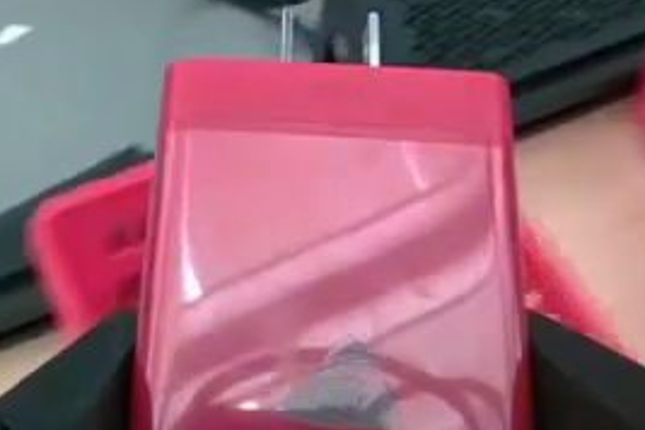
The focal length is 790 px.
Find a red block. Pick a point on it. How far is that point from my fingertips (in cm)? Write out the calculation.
Where the fingertips would meet: pixel (311, 333), depth ≈ 11.0 cm
Red block: pixel (332, 298), depth ≈ 9.4 cm
Ahead = object depth - fingertip depth = 9.4 - 11.0 = -1.6 cm
Right of the fingertips ≈ 0.1 cm
Down from the fingertips ≈ -0.7 cm
Total distance = √(ahead² + right² + down²) = √((-1.6)² + 0.1² + (-0.7)²) = 1.7 cm
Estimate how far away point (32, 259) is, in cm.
23.3
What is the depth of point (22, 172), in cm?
126.5
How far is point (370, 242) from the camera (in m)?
0.10
